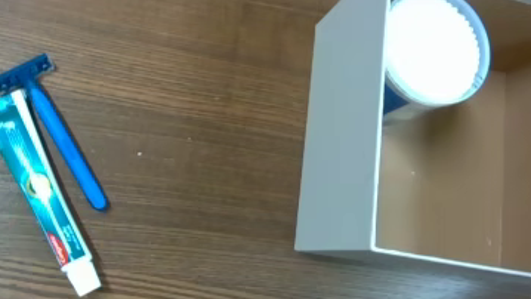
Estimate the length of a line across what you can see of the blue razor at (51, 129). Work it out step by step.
Physical size ≈ 10.1 cm
Edge pixels: (19, 65), (85, 197)
Apparent size = sqrt((85 - 19)^2 + (197 - 65)^2) = 148 px
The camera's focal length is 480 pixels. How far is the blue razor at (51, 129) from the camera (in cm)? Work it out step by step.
Distance = focal length * physical size / apparent size = 480 * 10.1 / 148 = 32.8 cm
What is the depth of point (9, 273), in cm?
31.5
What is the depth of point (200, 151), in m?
0.353
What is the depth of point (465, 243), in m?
0.389
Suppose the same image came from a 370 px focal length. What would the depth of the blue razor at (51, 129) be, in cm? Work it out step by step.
Distance = focal length * physical size / apparent size = 370 * 10.1 / 148 = 25.2 cm
